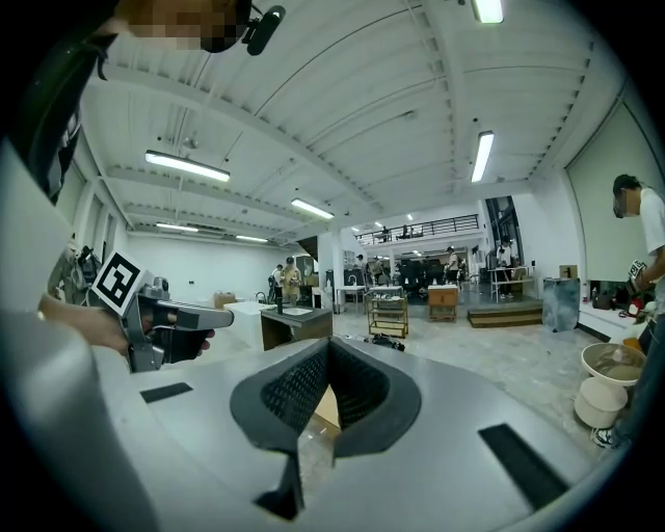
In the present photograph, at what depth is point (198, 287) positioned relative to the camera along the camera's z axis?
4.342m

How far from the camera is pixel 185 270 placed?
406.4 cm

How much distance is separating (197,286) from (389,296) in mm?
5783

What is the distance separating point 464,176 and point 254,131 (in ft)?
11.368

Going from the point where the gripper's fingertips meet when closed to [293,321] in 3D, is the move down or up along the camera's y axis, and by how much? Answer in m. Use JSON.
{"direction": "down", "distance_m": 0.514}

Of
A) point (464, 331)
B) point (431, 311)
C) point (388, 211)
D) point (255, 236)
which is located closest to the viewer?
point (464, 331)

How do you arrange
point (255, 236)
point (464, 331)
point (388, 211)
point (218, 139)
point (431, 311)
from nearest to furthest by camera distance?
point (218, 139) → point (464, 331) → point (431, 311) → point (388, 211) → point (255, 236)

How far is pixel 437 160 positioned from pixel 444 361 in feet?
9.556

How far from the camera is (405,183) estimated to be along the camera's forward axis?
9.006 feet

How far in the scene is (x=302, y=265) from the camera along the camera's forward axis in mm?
5593

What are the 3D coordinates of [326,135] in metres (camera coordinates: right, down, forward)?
(-0.067, -1.586, 1.652)

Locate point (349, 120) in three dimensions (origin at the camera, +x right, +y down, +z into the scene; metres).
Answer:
(0.198, -1.613, 1.414)

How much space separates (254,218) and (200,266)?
8.734 feet

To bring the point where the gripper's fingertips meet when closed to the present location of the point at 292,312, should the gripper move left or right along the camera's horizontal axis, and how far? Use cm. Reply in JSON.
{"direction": "left", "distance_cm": 43.5}

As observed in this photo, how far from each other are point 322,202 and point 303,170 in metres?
1.201

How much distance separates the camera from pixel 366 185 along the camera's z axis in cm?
287.3

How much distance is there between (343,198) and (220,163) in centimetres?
248.1

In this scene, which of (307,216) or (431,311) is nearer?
(431,311)

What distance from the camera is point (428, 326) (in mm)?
2676

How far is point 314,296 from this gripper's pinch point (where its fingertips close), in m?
4.658

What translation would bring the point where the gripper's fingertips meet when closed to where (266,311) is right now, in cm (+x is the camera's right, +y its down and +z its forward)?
(-78.0, 53.5, 165.4)

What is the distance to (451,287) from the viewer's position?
2742 millimetres

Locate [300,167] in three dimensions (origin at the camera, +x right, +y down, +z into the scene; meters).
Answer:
(-0.497, -1.502, 2.253)

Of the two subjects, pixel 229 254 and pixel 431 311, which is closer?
pixel 431 311

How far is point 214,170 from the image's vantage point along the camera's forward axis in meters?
1.584

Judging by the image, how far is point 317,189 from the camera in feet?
9.647

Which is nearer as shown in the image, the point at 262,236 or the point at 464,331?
the point at 464,331
